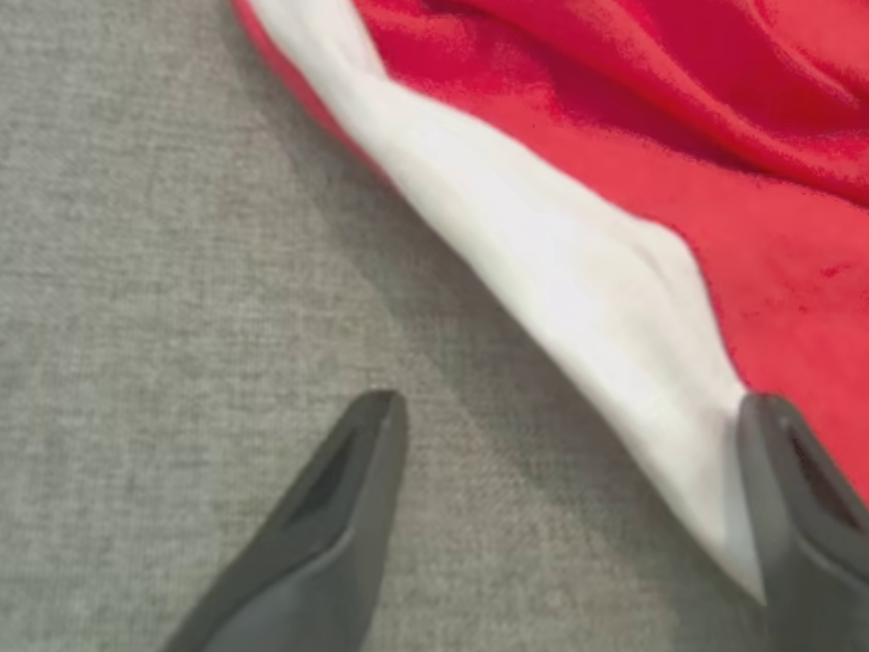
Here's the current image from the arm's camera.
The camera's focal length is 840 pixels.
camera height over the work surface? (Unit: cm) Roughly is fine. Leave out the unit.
10
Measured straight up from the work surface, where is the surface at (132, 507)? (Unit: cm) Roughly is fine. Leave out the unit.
0
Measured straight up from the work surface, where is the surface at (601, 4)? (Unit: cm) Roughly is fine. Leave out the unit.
3
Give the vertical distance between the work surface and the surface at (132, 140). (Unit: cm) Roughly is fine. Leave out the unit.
0
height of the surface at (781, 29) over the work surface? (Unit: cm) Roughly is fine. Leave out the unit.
3
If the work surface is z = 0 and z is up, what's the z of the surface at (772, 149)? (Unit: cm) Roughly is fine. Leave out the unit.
2
